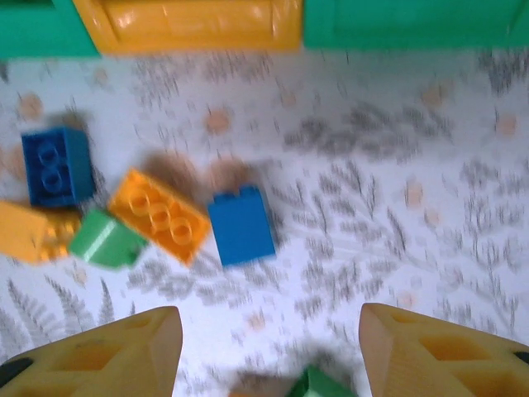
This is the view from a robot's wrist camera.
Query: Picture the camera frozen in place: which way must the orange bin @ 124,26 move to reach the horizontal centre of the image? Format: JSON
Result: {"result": "right"}
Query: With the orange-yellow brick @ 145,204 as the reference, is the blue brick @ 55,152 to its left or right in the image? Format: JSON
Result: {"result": "left"}
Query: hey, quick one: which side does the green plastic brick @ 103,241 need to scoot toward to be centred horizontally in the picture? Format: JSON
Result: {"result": "right"}
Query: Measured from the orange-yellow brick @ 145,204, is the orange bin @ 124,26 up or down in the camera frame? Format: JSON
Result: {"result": "up"}
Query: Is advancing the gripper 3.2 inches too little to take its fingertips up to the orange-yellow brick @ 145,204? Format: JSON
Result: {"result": true}
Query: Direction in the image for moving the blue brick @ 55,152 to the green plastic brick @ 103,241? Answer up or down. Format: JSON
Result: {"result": "down"}
